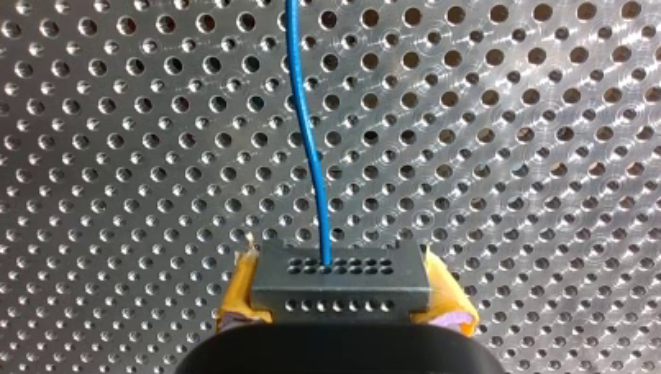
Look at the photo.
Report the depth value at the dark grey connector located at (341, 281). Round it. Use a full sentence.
From the viewpoint of this photo, the dark grey connector located at (341, 281) is 11 cm away.
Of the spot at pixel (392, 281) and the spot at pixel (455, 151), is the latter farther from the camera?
Yep.
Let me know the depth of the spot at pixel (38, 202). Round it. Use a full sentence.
The spot at pixel (38, 202) has a depth from the camera of 30 cm.
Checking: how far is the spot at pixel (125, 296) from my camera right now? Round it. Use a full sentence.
Measured from the camera, the spot at pixel (125, 296) is 32 cm away.
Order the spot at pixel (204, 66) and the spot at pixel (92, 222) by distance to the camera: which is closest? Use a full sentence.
Comparing the spot at pixel (204, 66) with the spot at pixel (92, 222), the nearer to the camera is the spot at pixel (204, 66).
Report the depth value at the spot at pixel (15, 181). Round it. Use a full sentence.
From the lens, the spot at pixel (15, 181) is about 29 cm away.
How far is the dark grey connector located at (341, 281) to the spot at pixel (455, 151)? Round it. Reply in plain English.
Straight-line distance, the dark grey connector located at (341, 281) to the spot at pixel (455, 151): 17 cm.
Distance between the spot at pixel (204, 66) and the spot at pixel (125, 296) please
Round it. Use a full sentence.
The actual distance between the spot at pixel (204, 66) and the spot at pixel (125, 296) is close to 16 cm.
